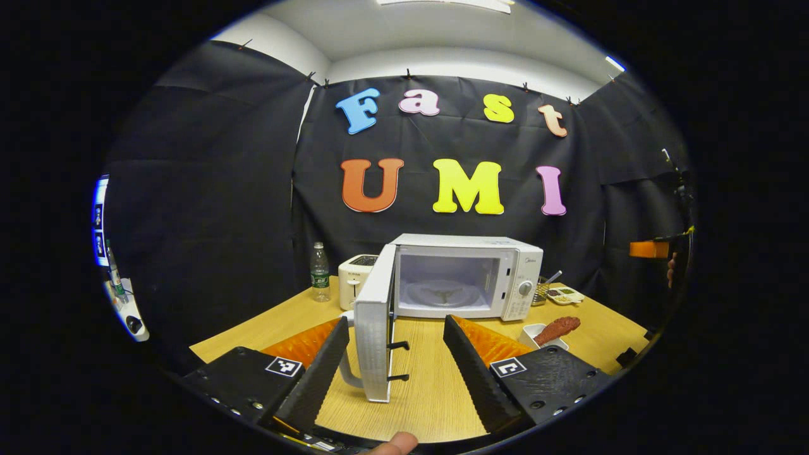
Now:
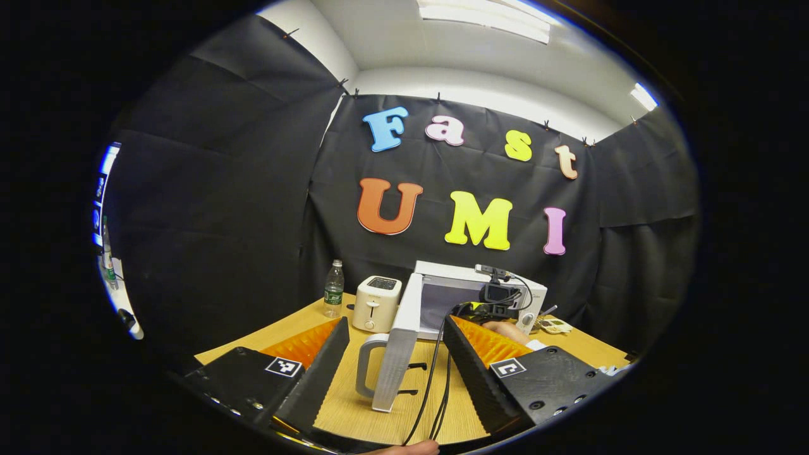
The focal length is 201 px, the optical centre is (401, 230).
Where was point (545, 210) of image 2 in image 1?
[537, 169]
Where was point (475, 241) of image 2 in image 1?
[466, 208]
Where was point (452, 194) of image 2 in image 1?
[435, 163]
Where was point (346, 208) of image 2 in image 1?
[331, 193]
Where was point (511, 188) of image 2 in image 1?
[497, 150]
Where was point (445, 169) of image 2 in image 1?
[424, 139]
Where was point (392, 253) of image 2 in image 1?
[381, 230]
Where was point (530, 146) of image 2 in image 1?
[511, 107]
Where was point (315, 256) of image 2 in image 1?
[308, 245]
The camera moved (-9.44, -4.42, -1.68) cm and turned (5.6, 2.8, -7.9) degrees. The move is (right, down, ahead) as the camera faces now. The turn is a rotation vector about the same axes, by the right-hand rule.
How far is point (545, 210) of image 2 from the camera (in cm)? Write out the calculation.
In image 1: (537, 169)
Lens distortion: too large to triangulate
Depth ≈ 87.5 cm
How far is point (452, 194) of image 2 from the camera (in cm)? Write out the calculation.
In image 1: (435, 163)
Lens distortion: too large to triangulate
Depth ≈ 94.6 cm
